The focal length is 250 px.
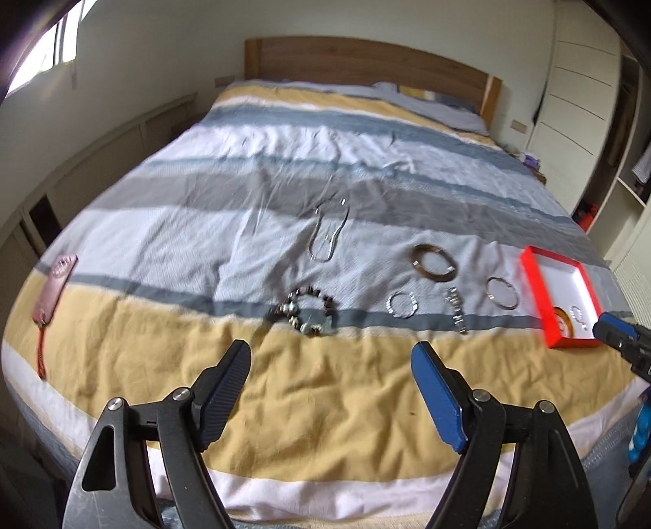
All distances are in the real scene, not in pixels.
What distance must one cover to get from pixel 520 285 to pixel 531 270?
0.136 ft

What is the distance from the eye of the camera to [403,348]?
0.889 feet

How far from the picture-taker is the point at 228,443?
0.18m

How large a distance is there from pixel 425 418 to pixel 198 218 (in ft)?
1.48

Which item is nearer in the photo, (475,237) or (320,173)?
(475,237)

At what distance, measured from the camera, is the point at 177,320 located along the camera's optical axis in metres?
0.26

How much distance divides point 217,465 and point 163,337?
0.16 metres

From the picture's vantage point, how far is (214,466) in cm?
16.2

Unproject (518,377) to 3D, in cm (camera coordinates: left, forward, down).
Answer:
(-25.1, 24.6, 13.4)

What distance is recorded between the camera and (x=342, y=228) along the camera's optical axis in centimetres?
40.6

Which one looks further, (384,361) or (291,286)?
(291,286)

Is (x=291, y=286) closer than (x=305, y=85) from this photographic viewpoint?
Yes

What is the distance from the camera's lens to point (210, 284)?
30.4cm

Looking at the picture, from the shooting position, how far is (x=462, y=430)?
0.198ft

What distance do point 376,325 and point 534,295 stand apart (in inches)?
12.64

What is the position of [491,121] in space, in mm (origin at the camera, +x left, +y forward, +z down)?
(-1230, 1345, -1190)

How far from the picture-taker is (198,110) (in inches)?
59.12
